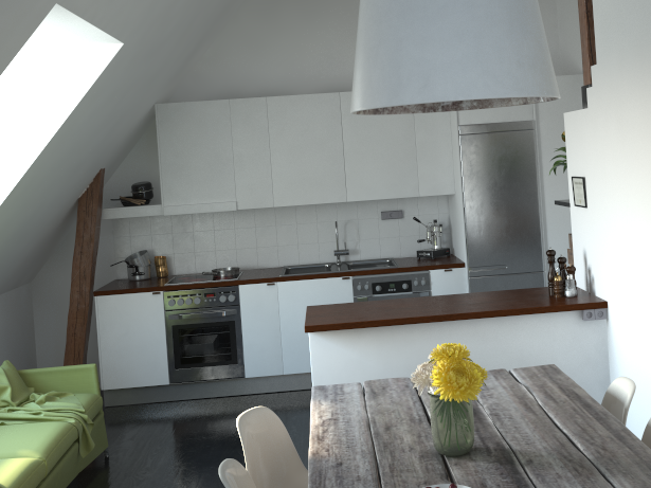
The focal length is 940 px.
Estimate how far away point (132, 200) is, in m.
7.808
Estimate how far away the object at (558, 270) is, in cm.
557.2
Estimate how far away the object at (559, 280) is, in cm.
548.8
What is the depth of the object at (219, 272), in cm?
775.4
